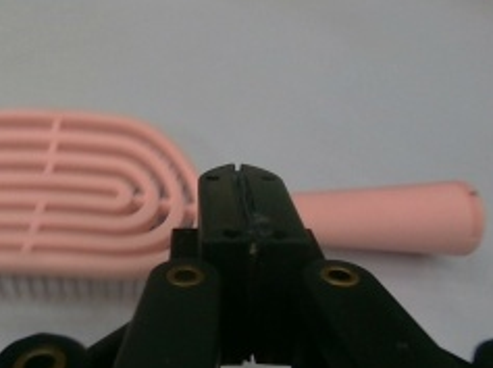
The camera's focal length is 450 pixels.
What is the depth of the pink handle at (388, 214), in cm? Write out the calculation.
Actual size: about 2.5 cm
Edges: (388, 188), (388, 250)
Apparent size = 250 - 188 = 62 px
Distance from the camera = focal length * actual size / apparent size = 450 * 2.5 / 62 = 18.1 cm
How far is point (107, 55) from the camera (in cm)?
26.6
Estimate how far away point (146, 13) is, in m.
0.30
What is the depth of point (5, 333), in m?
0.16
